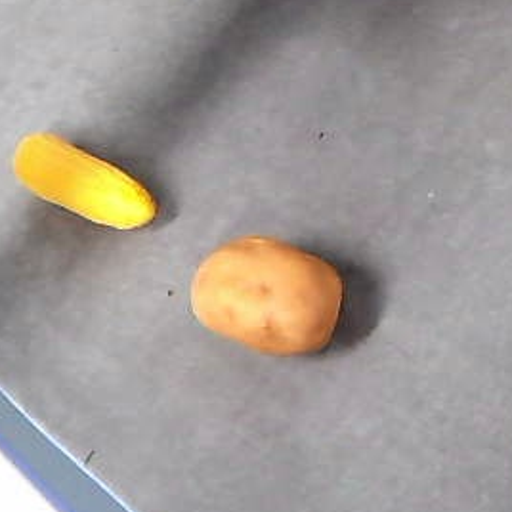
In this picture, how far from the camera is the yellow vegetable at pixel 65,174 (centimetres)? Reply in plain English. 59.0 centimetres from the camera.
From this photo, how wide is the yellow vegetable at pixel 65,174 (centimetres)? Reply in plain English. My estimate is 3.8 centimetres.
